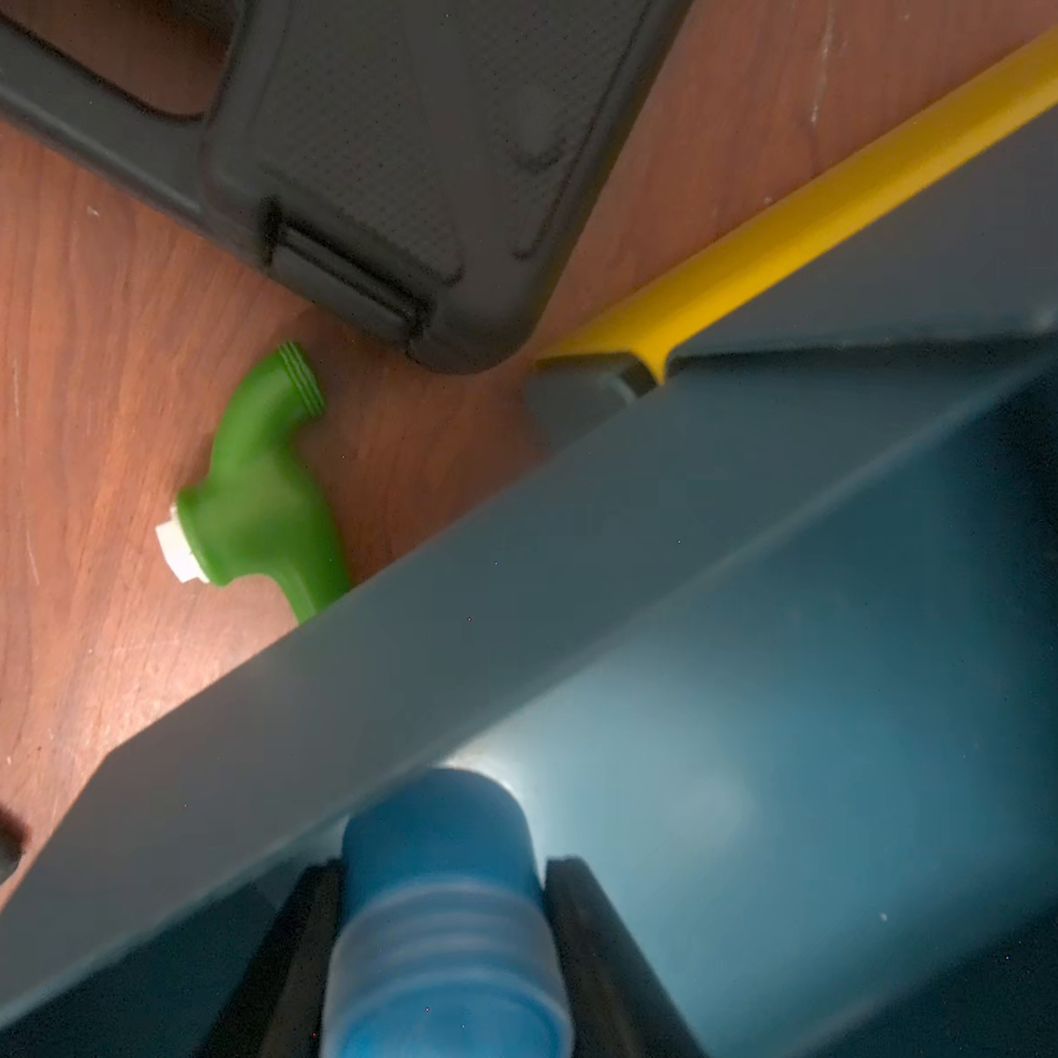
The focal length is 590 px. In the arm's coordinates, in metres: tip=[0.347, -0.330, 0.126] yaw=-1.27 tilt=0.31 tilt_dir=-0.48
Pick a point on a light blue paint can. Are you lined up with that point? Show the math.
Light blue paint can: at (437, 955)
Going straight down, the gripper lands at: (377, 622)
Offset right in the image ≈ -0.007 m, ignoring height (the point only appears right of the landing spot because of the viewpoint)
Offset up in the image ≈ 0.016 m, ignoring height (the point only appears below the landing spot because of the viewpoint)
Image right, in the arm's axes = (cos(yaw), sin(yaw)) = (cos(-1.27), sin(-1.27)) = (0.296, -0.955)
Image up, in the arm's axes = (-sin(yaw), cos(yaw)) = (0.955, 0.296)
Move = offset right × image right + offset up × image up = -0.007 × (0.296, -0.955) + 0.016 × (0.955, 0.296) = (0.013, 0.011) m
Goal = tip + move = (0.347, -0.330) + (0.013, 0.011) = (0.360, -0.319) m
Distance to move = √(0.013² + 0.011²) = 0.017 m
Lined up (within 0.02 m)? 0.017 < 0.02, so yes
